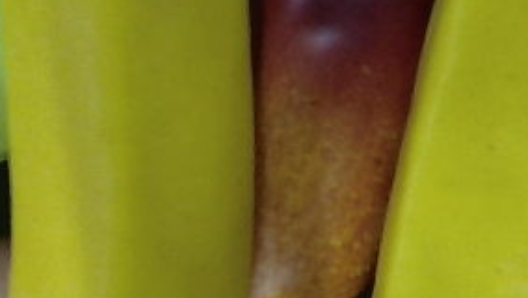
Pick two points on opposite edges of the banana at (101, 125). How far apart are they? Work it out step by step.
Real size ≈ 4.0 cm
Edges: (9, 117), (251, 138)
Size in pixels = √((251 − 9)² + (138 − 117)²) = 243 px
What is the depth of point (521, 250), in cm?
13.5
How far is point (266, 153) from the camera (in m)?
0.162
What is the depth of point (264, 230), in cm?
16.7
